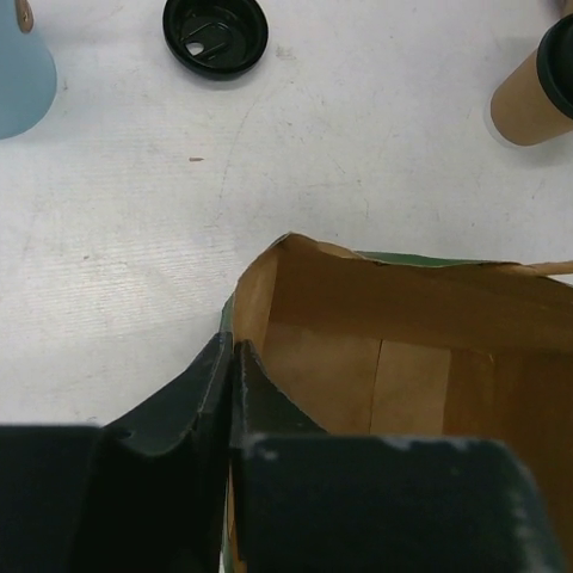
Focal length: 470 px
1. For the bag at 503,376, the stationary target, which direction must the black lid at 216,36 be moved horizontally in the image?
Right
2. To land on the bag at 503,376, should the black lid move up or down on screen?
Down
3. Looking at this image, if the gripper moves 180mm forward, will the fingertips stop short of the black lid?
Yes
